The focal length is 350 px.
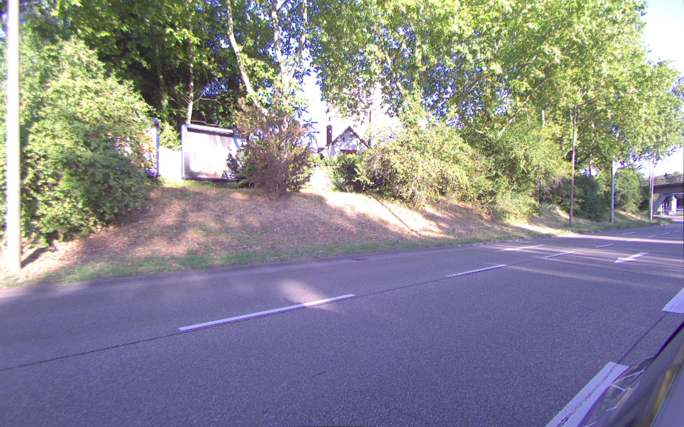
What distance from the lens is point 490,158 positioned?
26.4 m

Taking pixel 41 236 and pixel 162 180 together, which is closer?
pixel 41 236

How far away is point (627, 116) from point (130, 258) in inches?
1910

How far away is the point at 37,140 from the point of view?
7975 mm

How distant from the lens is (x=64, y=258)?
27.8ft

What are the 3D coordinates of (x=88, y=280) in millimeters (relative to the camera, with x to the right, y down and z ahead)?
(-4906, 1349, 6981)

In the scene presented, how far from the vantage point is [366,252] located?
1198cm

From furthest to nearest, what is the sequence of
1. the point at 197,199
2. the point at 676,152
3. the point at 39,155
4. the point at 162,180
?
1. the point at 676,152
2. the point at 162,180
3. the point at 197,199
4. the point at 39,155

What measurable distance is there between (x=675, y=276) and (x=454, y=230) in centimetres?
1100

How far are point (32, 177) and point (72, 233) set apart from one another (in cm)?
233

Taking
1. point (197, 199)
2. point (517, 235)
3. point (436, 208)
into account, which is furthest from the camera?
point (436, 208)

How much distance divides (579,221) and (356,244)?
99.5 feet

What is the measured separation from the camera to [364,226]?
1647cm

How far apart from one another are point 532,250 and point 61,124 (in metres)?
15.4

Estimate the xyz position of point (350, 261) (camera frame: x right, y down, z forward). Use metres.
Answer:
(0.39, 1.46, 10.40)

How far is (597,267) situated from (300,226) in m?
9.87

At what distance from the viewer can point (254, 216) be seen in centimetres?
1410

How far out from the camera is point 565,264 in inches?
390

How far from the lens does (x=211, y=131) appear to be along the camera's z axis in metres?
19.9

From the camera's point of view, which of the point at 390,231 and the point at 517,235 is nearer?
the point at 390,231

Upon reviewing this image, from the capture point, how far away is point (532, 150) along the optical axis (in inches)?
985

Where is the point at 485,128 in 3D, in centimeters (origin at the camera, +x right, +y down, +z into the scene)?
(1208, -632, 2881)

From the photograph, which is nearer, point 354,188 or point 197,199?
point 197,199
